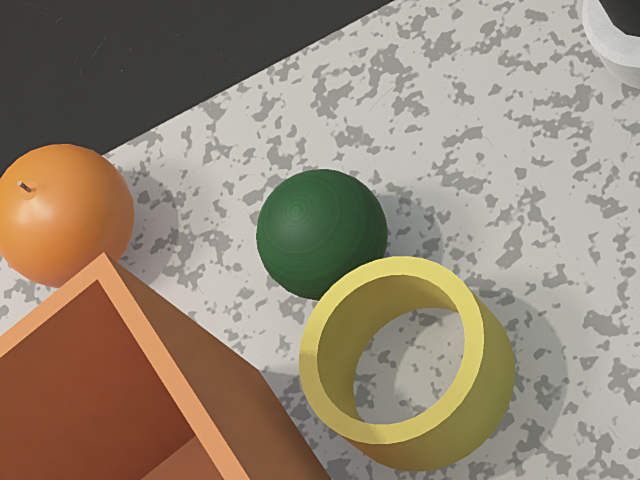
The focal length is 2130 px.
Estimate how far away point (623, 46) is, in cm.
104.9
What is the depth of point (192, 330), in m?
1.015
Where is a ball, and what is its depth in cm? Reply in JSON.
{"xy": [319, 231], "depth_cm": 104.5}
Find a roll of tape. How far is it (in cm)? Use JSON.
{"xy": [358, 324], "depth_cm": 106.7}
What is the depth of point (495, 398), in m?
1.026
